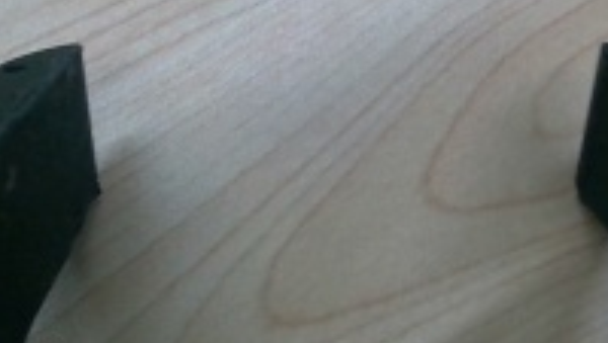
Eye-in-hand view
lens-to-point (x=405, y=113) distance (inches): 4.2
3D dist point (x=238, y=68) to point (x=114, y=119) (inches): 0.9
line length point (x=129, y=210) to point (x=123, y=302) (inches): 0.5
point (x=141, y=37) / point (x=405, y=113) distance (inches): 1.8
point (x=585, y=262) depth from viewpoint (inches): 4.0
point (x=114, y=119) depth estimate (inches): 4.2
